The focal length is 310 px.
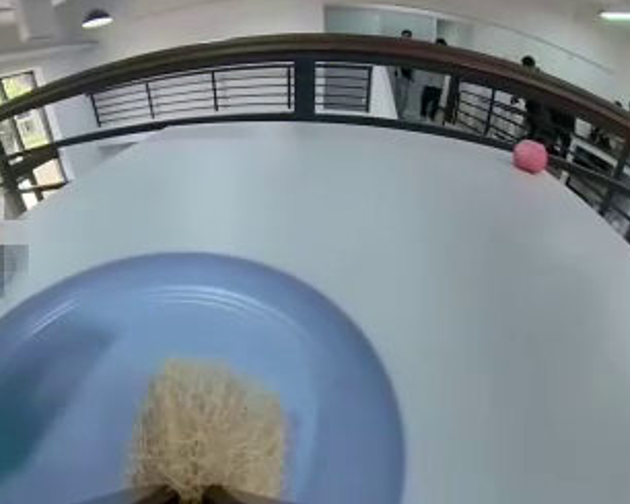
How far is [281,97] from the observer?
21.444 feet

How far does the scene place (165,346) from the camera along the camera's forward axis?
0.525ft

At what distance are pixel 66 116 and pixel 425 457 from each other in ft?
26.305

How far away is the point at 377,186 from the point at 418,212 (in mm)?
90

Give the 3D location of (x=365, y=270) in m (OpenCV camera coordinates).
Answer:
(0.044, 0.015, 0.283)

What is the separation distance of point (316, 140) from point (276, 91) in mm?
6591

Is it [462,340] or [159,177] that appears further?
[159,177]

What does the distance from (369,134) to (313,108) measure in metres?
0.245

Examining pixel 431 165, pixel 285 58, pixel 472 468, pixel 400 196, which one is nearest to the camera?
pixel 472 468

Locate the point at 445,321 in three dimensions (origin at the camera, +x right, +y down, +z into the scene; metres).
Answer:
(0.100, 0.048, 0.238)

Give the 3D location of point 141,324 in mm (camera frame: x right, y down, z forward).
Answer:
(-105, 41, 166)

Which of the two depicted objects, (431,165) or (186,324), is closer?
(186,324)

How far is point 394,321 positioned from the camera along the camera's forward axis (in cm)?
22.8

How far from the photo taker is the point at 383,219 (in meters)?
0.378

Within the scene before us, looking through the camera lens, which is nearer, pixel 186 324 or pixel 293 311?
pixel 186 324

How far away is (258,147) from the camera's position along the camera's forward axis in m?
0.626

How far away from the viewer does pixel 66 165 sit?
553.4 cm

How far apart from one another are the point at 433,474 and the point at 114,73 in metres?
1.234

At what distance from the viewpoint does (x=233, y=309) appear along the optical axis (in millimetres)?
188

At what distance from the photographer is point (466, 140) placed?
956 mm

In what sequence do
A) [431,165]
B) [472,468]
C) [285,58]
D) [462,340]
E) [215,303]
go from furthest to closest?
[285,58] → [431,165] → [462,340] → [215,303] → [472,468]

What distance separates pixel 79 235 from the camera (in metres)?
0.306

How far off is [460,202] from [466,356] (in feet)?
1.001
